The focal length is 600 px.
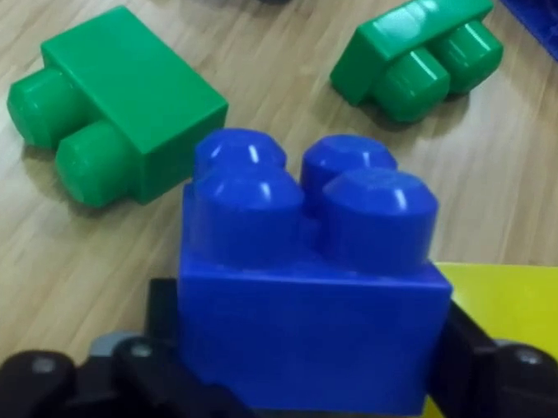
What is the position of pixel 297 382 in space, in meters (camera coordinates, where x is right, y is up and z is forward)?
(0.004, -0.042, 0.147)

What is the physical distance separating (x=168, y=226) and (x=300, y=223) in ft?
0.224

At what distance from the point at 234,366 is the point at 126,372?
3.8 centimetres

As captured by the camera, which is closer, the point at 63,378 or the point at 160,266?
the point at 63,378

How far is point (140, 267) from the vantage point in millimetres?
197

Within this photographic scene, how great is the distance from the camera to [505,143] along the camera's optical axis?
26.0 cm

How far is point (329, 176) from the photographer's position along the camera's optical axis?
6.54 inches

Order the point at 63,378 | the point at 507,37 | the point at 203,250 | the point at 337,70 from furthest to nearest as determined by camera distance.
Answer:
the point at 507,37 → the point at 337,70 → the point at 203,250 → the point at 63,378

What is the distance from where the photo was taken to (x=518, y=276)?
0.628 ft

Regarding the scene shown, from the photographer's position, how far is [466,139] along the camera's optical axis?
0.845 feet

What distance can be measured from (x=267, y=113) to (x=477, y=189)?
0.085 metres

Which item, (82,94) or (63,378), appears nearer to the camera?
(63,378)

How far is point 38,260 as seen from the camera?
19.1 cm

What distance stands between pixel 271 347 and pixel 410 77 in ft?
0.445

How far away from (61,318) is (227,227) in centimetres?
8.0

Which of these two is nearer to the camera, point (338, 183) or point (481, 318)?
point (338, 183)

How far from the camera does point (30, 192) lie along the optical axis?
0.667ft

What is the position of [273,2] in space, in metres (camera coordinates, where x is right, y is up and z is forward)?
(-0.003, 0.092, 0.279)

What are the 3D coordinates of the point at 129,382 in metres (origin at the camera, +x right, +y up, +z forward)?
(-0.027, -0.032, 0.107)

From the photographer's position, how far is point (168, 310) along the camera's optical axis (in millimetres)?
138

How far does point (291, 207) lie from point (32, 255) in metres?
0.100

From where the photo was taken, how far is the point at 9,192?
20.2 centimetres

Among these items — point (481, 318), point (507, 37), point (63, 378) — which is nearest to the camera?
point (63, 378)
